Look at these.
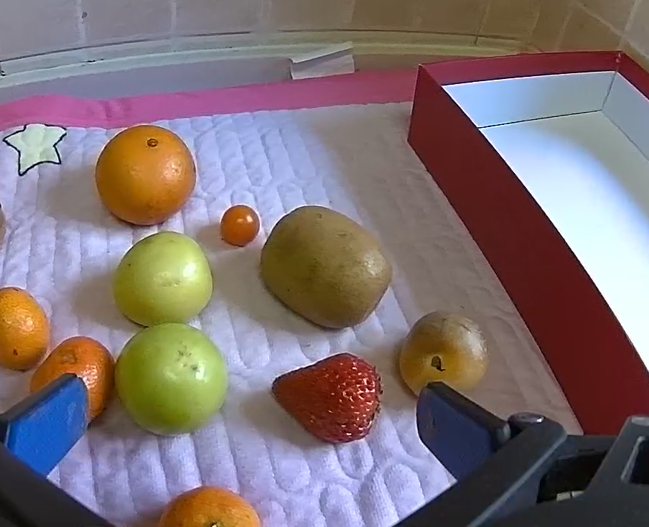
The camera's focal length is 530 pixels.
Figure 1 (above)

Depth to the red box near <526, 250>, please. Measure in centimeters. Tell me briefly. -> Close to 28.7 cm.
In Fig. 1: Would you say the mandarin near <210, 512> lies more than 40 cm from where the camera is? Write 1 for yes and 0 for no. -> 0
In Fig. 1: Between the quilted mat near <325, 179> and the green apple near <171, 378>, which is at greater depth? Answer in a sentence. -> The more distant is the quilted mat.
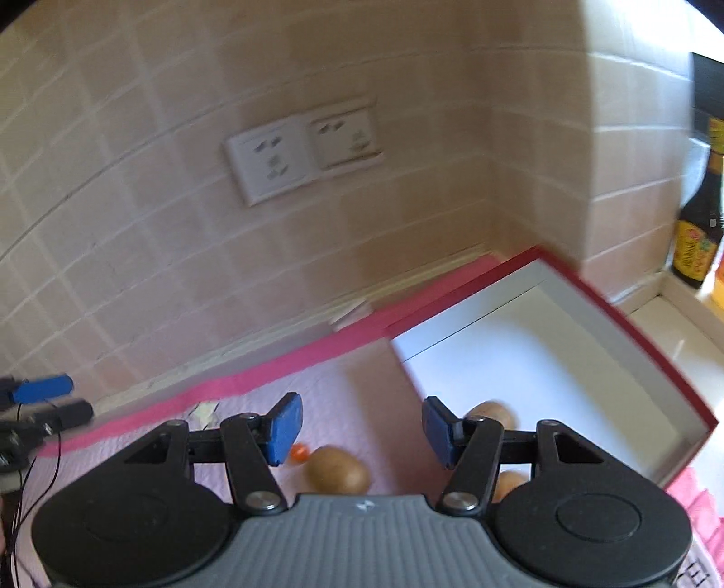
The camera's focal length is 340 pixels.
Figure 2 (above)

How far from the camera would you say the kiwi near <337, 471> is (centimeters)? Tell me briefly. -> Estimated at 28.7 cm.
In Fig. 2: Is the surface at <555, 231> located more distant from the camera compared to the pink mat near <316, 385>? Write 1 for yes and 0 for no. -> 0
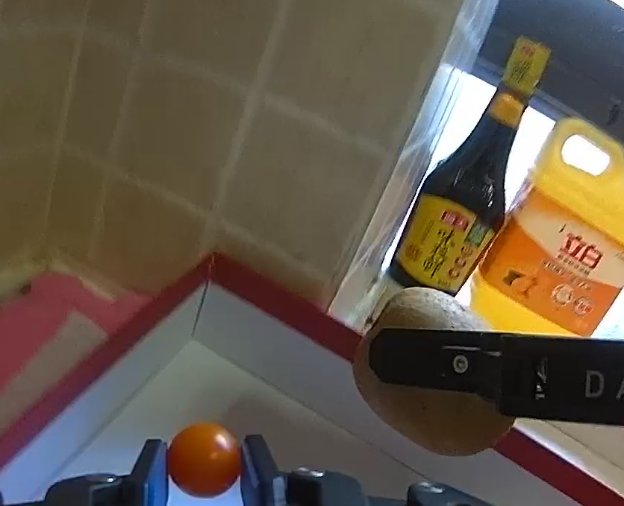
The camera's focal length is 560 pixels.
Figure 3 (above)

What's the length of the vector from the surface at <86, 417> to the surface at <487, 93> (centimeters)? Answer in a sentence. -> They're about 45.6 cm apart.
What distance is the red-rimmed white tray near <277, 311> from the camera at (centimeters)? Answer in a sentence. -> That's 30.2 cm.
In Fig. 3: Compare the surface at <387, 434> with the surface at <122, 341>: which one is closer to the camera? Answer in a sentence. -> The surface at <122, 341> sits closer.
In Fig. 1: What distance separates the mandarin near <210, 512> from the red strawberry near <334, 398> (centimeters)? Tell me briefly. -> approx 7.1 cm
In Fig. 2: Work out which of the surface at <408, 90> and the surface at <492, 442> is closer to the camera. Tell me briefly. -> The surface at <492, 442>, I think.
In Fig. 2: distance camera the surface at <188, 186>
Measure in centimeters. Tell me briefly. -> Approximately 32.9 cm.
